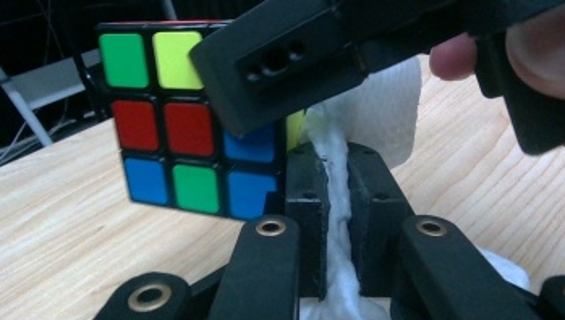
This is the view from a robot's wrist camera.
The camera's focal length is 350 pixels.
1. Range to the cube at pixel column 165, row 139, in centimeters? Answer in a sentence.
The camera is separated from the cube at pixel column 165, row 139 by 13.8 cm.
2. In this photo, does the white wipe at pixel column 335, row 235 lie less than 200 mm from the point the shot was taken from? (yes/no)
yes
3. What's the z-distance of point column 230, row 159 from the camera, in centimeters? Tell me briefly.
The depth of point column 230, row 159 is 13.2 cm.
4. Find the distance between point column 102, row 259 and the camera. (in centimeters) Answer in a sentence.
The z-distance from the camera to point column 102, row 259 is 23.9 cm.
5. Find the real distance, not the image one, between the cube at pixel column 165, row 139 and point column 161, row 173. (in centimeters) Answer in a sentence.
distance from the cube at pixel column 165, row 139 to point column 161, row 173 is roughly 1.6 cm
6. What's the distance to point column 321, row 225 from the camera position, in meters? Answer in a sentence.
In camera coordinates, point column 321, row 225 has a depth of 0.079 m.
